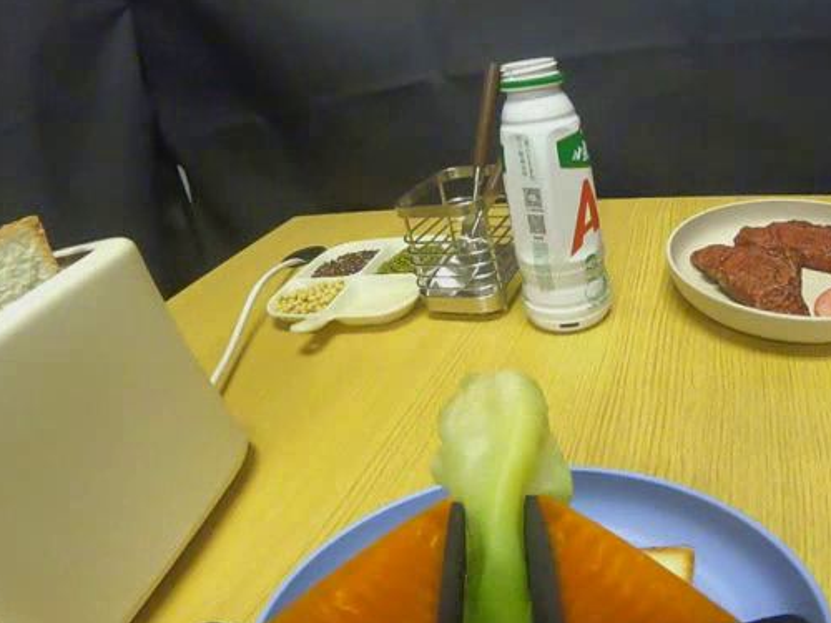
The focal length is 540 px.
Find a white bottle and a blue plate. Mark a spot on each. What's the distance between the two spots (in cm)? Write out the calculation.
White bottle: at (554, 205), depth ≈ 33.5 cm
Blue plate: at (753, 578), depth ≈ 15.4 cm
Offset across the image ≈ 19.0 cm
Depth offset = 33.5 - 15.4 = 18.1 cm
Total distance = √(offset across the image² + depth offset²) = √(19.0² + 18.1²) = 26.2 cm
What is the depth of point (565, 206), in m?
0.335
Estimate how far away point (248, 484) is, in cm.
29.1
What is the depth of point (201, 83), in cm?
76.6
